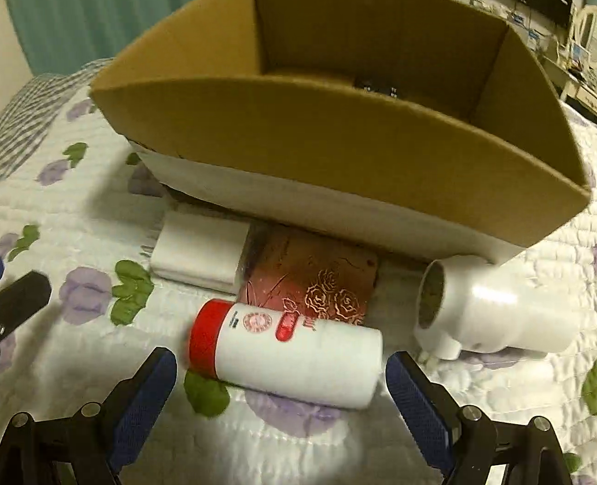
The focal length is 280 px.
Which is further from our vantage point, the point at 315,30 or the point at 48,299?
the point at 315,30

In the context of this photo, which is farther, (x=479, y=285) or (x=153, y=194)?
(x=153, y=194)

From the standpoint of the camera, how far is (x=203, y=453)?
8.8 centimetres

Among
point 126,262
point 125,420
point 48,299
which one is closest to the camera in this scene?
point 125,420

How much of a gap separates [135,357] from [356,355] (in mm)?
109

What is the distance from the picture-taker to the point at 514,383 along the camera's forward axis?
0.098m

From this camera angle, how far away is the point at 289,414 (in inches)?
3.98

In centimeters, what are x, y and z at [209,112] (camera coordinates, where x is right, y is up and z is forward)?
(-3.2, 4.9, 9.4)

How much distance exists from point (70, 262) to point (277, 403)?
0.167 m

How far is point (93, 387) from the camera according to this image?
0.103m

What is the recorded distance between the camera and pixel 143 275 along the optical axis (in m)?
0.153

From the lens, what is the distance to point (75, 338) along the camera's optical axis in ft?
0.389

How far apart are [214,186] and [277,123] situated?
0.062 meters

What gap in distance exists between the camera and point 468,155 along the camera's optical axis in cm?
7.3

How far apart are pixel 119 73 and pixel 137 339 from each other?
0.471ft

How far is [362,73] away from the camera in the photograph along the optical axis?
23.0 cm

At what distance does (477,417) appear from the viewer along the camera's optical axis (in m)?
0.059

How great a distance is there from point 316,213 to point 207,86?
7.3 cm

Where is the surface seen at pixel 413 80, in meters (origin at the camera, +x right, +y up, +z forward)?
(0.107, 0.151, 0.217)

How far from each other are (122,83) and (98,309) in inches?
4.91

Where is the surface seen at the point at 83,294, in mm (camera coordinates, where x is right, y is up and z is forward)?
(-134, -29, 138)

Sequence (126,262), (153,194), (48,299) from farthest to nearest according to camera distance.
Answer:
(153,194), (126,262), (48,299)

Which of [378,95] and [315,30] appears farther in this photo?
[315,30]
